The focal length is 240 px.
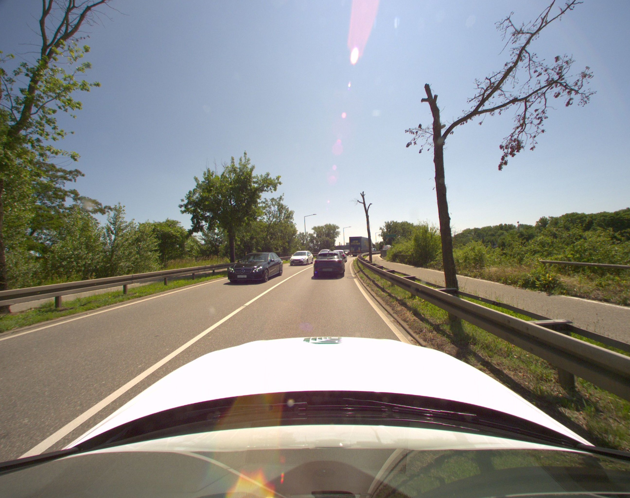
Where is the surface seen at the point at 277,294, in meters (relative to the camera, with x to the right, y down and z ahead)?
(-1.48, 1.62, 8.30)

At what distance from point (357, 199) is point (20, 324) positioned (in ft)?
54.0

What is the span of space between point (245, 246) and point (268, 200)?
920 cm

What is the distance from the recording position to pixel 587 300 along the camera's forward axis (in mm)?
5117

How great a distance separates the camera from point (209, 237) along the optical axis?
3696cm

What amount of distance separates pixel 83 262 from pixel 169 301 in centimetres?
865

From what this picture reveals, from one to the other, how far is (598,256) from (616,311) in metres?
3.99

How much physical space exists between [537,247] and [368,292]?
5.91 metres

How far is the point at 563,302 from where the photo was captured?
5105 millimetres

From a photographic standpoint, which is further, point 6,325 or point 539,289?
point 539,289

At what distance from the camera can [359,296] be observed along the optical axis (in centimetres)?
754

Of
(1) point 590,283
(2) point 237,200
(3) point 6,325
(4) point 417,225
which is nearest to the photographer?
(3) point 6,325

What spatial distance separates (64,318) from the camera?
549cm

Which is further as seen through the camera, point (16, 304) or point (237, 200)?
point (237, 200)

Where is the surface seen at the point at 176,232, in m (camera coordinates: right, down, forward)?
(-14.02, -1.45, 23.16)

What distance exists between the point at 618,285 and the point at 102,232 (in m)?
20.8

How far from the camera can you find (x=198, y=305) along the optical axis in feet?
21.7

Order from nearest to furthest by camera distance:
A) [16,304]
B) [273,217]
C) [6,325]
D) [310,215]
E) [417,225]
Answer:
[6,325] → [16,304] → [417,225] → [273,217] → [310,215]

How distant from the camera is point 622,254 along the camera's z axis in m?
6.23

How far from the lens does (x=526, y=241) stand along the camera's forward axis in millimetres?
8531

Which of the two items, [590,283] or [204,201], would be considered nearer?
[590,283]

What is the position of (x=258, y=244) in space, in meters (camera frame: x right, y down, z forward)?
(-8.80, -0.38, 33.90)

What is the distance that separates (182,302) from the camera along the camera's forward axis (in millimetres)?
7105
